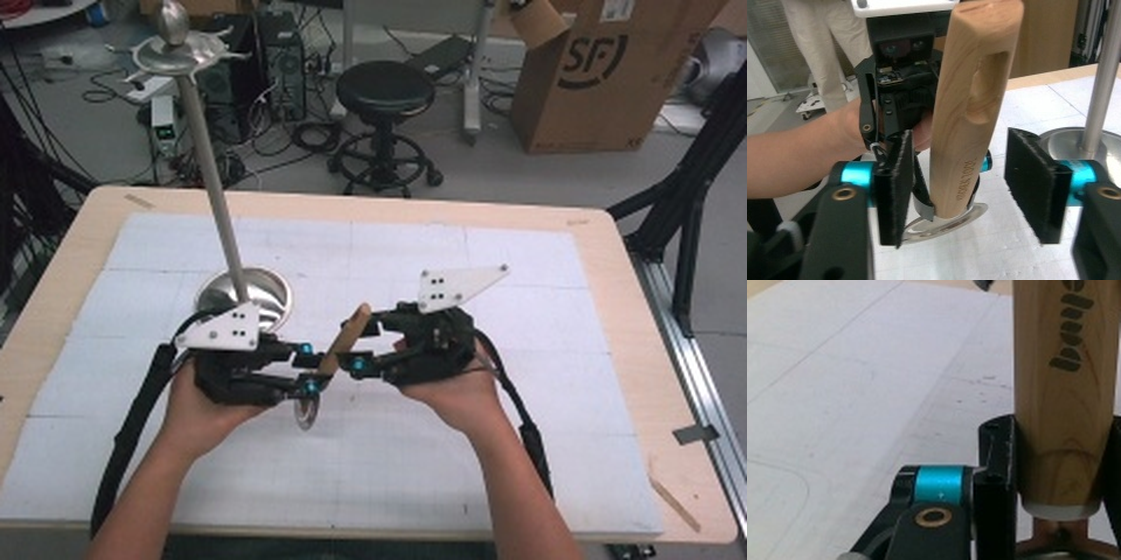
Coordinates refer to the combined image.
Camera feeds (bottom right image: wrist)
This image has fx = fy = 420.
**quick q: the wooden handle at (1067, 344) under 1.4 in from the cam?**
No.

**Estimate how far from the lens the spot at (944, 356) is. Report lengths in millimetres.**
Approximately 398 mm.

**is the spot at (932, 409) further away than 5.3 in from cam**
Yes.

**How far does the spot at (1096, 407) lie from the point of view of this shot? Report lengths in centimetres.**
Estimated at 7.8 cm.

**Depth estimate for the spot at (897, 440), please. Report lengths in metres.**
0.309 m or so.

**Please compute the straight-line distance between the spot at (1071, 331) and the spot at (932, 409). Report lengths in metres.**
Close to 0.263 m.

